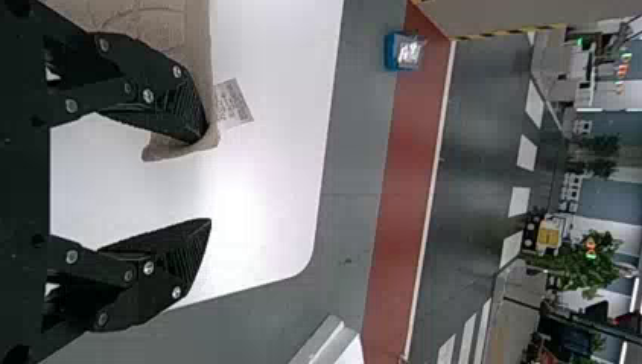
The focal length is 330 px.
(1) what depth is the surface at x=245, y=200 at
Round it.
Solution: approximately 15 in
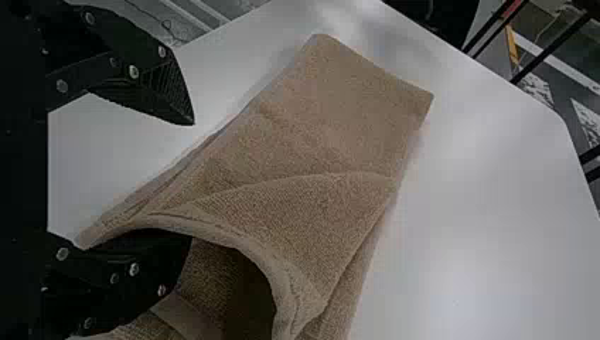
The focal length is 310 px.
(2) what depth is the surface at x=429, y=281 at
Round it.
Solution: approximately 11 in
